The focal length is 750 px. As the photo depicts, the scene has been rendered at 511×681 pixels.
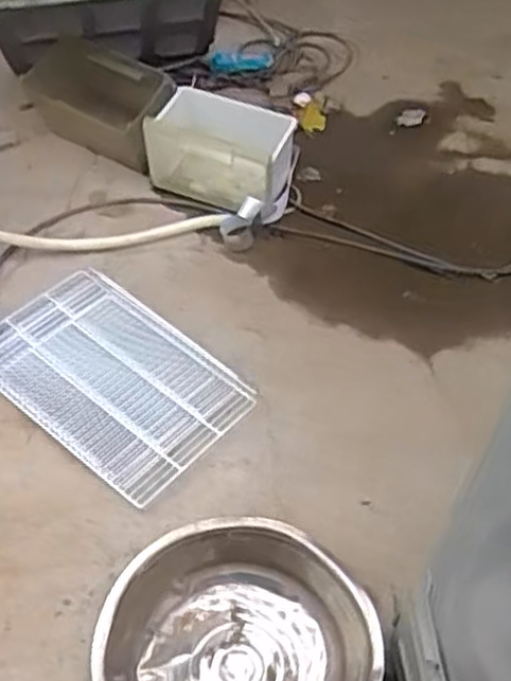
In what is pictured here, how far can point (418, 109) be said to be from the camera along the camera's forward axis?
2563 millimetres

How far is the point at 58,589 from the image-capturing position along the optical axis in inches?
55.15

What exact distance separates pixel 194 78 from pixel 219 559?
1935mm

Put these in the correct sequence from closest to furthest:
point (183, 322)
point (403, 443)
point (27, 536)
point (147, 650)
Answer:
point (147, 650) → point (27, 536) → point (403, 443) → point (183, 322)

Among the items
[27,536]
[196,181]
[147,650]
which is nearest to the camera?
[147,650]

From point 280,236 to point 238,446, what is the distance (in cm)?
73.7

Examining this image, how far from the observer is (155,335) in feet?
6.019

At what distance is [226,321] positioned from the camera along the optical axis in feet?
6.296

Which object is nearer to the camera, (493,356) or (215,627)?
(215,627)

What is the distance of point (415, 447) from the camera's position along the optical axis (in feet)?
5.446

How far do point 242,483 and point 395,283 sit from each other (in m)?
0.731

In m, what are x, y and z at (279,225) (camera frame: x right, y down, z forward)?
(0.068, -0.324, 2.153)

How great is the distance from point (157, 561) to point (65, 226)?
1039mm

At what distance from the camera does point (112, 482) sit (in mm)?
1556

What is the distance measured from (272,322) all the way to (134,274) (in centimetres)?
39.1

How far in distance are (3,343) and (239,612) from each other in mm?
870

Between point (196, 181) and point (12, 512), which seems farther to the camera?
point (196, 181)

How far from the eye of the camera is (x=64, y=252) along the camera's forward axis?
202.4 centimetres

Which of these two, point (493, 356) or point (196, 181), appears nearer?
point (493, 356)

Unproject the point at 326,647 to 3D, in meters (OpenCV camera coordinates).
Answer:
(0.125, 0.545, 1.295)

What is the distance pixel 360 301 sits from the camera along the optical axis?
6.661 ft

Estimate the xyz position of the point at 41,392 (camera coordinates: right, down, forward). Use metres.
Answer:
(-0.479, 0.118, 1.710)

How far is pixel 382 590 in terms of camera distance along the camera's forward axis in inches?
55.15
